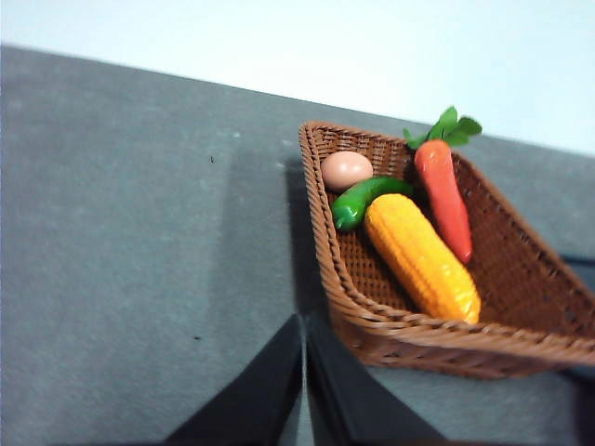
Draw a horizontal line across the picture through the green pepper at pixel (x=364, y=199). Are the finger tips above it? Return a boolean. false
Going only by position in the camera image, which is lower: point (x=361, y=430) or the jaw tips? point (x=361, y=430)
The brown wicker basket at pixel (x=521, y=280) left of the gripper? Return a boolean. false
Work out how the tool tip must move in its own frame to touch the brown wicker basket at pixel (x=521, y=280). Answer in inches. right: 6.7 in; down: 3.5 in; forward: 7.6 in
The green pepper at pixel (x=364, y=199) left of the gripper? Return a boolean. false
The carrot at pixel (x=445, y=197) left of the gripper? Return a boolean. false
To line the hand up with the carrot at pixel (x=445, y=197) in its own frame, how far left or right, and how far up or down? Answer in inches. right: 5.4 in; down: 1.9 in
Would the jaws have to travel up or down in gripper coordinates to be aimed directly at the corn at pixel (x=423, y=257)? down
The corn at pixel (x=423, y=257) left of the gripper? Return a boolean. false
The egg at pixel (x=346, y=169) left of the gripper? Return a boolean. false
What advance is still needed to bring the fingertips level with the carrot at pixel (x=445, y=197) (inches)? around 11.4 in
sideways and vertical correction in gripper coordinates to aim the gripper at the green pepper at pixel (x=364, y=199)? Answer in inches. right: 2.1 in; down: 1.6 in
